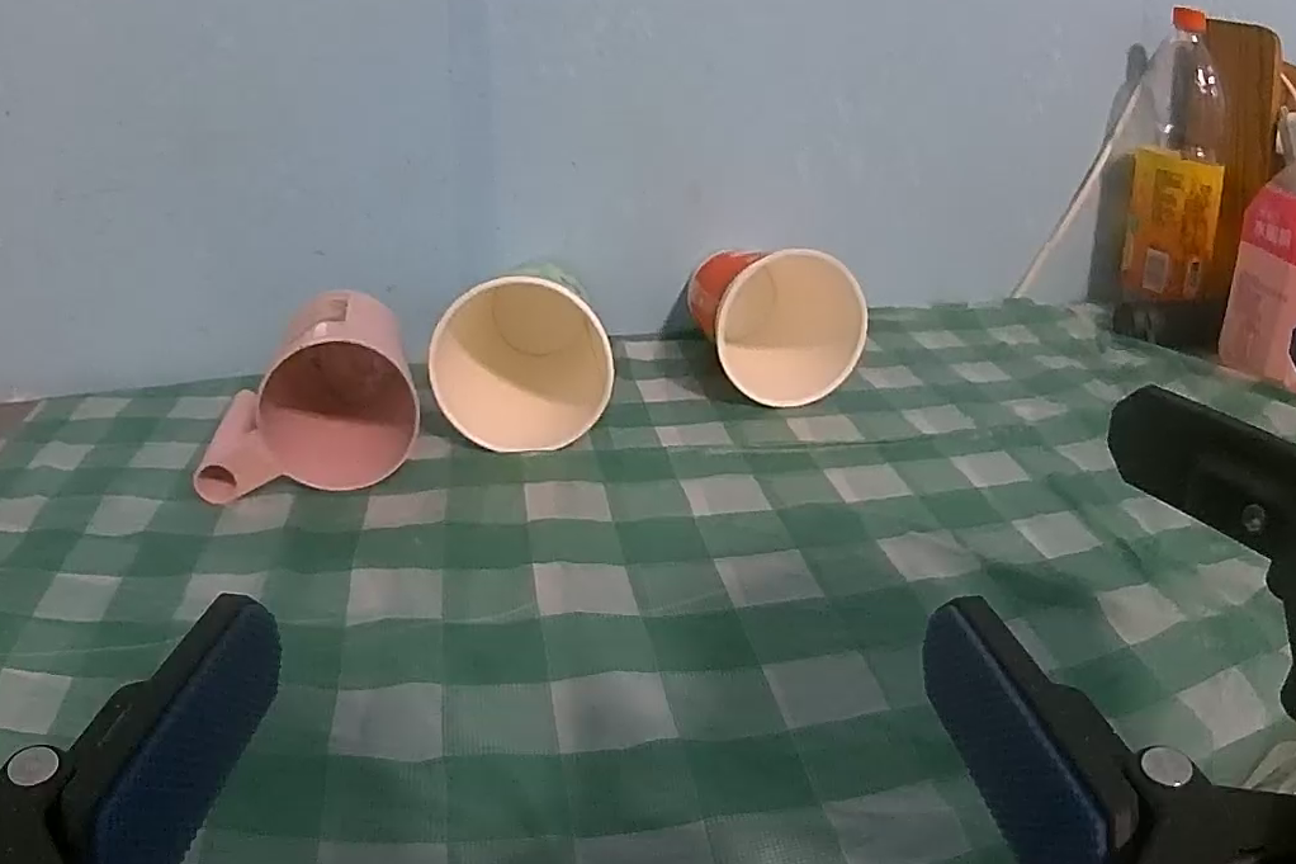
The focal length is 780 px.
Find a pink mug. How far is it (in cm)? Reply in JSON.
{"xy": [331, 418], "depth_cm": 38.7}
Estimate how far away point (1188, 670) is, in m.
0.209
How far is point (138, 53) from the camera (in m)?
0.377
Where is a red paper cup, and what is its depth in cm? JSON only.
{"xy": [781, 315], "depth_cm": 46.3}
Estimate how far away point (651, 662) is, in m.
0.245
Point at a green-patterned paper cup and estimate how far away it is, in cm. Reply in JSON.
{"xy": [521, 367], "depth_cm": 40.5}
